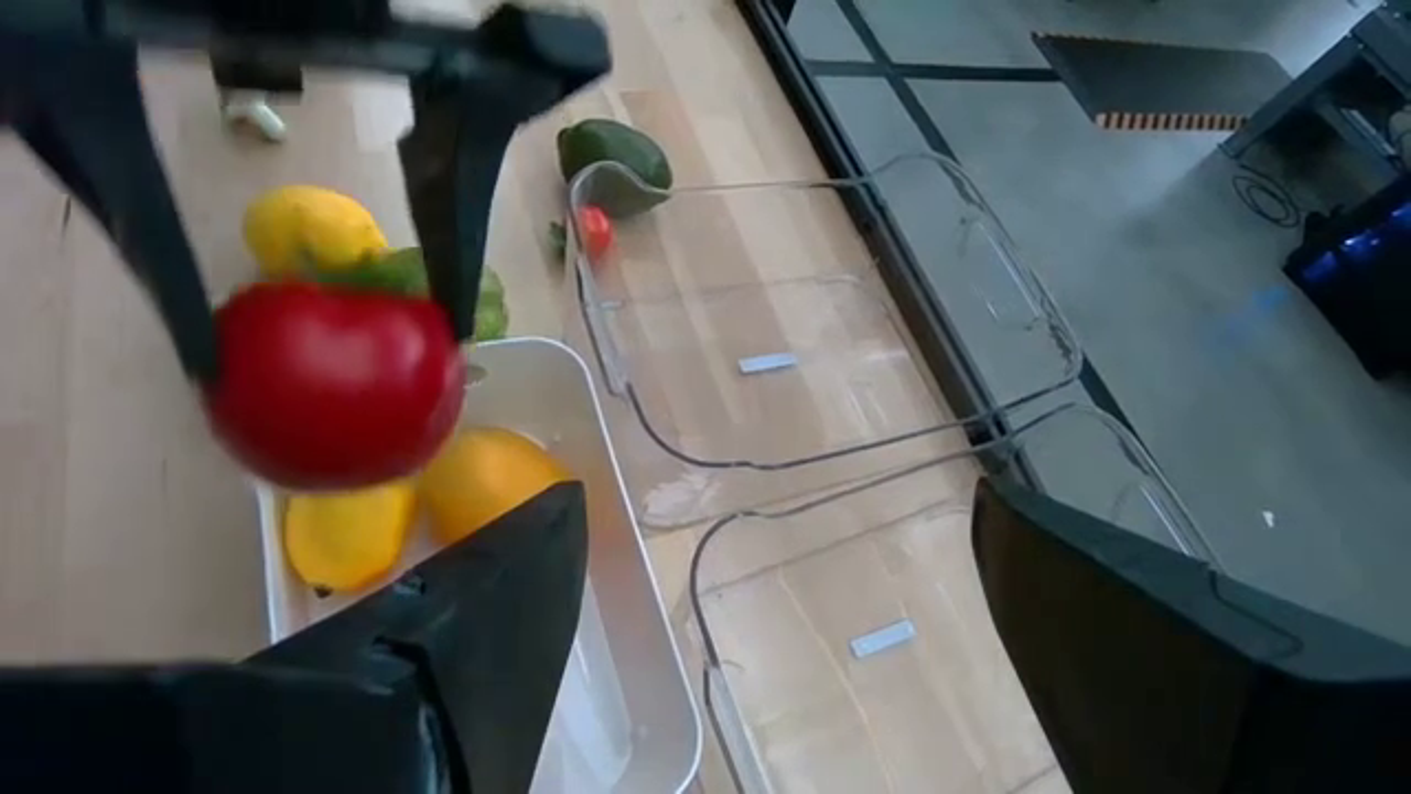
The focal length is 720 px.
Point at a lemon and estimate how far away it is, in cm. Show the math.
Position in the image: (492, 470)
Opposite edges: (424, 506), (536, 443)
Size in pixels = √((536 - 424)² + (506 - 443)²) = 129 px
Actual size ≈ 5.5 cm
Distance = focal length × actual size / size in pixels = 720 × 5.5 / 129 = 30.7 cm
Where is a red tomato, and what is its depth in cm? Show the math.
Position in the image: (336, 395)
Opposite edges: (322, 489), (346, 292)
Size in pixels = √((346 - 322)² + (489 - 292)²) = 198 px
Actual size ≈ 5.2 cm
Distance = focal length × actual size / size in pixels = 720 × 5.2 / 198 = 18.9 cm
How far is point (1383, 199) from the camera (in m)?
2.189
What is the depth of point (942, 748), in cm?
36.3
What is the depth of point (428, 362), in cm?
18.9
